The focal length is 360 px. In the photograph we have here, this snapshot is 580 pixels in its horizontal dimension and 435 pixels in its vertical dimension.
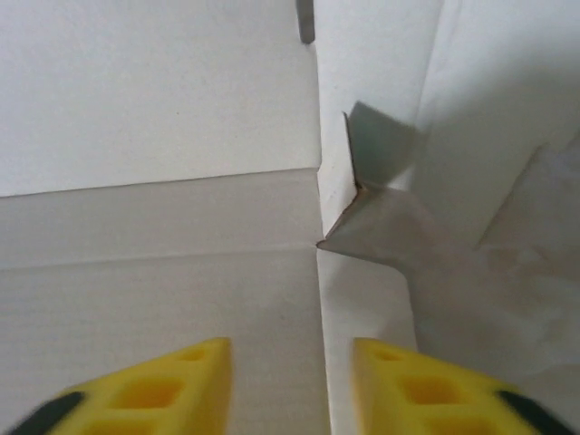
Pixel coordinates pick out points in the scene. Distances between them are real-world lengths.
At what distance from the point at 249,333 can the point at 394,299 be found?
0.045 metres

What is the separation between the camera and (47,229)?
0.403ft

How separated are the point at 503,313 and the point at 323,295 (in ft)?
0.171

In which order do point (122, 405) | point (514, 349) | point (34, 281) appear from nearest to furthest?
1. point (122, 405)
2. point (514, 349)
3. point (34, 281)

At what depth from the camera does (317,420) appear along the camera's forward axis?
0.317ft

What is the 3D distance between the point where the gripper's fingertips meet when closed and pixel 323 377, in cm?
1.4

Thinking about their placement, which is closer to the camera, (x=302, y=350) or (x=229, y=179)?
(x=302, y=350)

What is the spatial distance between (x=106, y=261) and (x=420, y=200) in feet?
0.348

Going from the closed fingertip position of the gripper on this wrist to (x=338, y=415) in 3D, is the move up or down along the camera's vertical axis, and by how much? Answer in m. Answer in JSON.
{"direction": "down", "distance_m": 0.018}

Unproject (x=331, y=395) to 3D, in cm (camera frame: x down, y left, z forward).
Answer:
(4.8, -1.1, 9.9)

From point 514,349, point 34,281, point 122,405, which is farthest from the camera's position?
point 34,281

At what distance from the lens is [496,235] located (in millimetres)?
110

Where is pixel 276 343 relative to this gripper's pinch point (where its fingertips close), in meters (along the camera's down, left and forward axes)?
(0.001, 0.005, 0.011)

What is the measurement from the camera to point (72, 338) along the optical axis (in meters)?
0.111

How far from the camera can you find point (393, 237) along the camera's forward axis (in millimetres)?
113

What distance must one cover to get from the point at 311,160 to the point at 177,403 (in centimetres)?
8.5

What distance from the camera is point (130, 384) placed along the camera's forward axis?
68 millimetres

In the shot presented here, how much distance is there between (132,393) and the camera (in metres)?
0.069

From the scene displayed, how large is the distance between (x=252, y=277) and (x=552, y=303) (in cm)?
8.9

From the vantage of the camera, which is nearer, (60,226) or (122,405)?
(122,405)

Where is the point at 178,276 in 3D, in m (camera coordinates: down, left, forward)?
(0.018, 0.036, 0.115)

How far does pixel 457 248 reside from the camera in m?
0.110

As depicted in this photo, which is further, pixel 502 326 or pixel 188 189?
pixel 188 189

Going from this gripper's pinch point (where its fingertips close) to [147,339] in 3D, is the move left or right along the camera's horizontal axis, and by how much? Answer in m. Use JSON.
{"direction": "left", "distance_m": 0.044}

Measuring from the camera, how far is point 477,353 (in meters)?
0.099

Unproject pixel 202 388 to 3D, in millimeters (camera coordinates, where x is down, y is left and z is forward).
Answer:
(31, 16, 66)

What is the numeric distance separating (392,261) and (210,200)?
64mm
